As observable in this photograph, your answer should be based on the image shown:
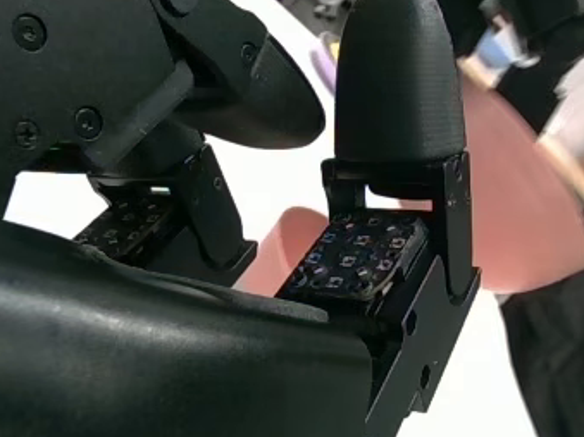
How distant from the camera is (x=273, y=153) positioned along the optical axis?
59.0 cm

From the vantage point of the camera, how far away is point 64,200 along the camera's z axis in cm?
34.9

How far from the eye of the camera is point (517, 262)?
0.336m

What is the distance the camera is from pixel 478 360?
0.631 m

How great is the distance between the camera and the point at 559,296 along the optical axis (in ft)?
3.709

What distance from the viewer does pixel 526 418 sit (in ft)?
2.024

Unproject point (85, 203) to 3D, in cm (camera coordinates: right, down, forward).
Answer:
(-10.3, -0.8, 36.1)

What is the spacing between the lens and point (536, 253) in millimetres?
334

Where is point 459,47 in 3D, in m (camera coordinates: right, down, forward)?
(0.090, -0.092, 0.355)

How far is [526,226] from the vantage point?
0.326 meters

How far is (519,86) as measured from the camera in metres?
0.329
